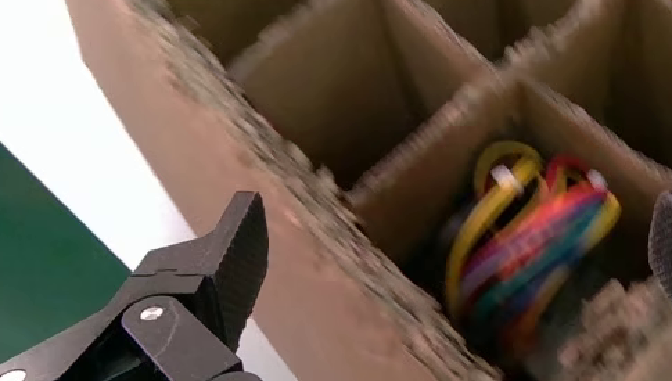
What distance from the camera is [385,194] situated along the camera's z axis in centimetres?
23.0

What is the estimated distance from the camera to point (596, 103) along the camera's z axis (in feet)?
0.900

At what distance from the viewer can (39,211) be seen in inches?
56.89

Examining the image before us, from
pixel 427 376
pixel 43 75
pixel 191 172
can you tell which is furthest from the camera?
pixel 43 75

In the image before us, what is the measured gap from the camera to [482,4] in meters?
0.334

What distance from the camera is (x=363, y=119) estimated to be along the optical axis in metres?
0.325

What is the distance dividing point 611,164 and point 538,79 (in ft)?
0.159

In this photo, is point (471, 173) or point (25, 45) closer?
point (471, 173)

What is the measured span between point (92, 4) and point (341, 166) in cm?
15.4

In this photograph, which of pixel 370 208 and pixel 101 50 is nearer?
pixel 370 208

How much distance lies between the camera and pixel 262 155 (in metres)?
0.222

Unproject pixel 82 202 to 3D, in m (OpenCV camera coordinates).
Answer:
(-0.218, 0.011, 0.561)

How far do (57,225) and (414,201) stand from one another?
1.335 meters

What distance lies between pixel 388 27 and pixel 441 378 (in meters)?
0.177

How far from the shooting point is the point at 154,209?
534 millimetres

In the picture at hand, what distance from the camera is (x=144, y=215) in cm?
53.5

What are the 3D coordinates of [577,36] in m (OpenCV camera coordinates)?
(0.099, -0.063, 0.236)
